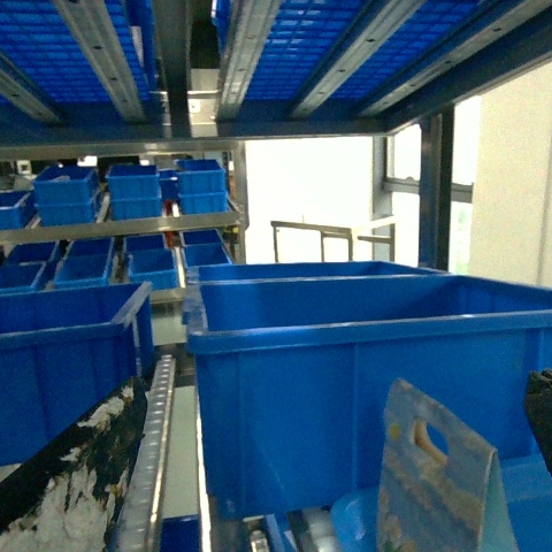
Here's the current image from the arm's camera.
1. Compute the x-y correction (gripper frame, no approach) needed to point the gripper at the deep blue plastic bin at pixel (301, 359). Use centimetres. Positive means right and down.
-0.8, 18.4
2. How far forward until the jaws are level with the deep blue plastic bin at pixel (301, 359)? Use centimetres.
23.3
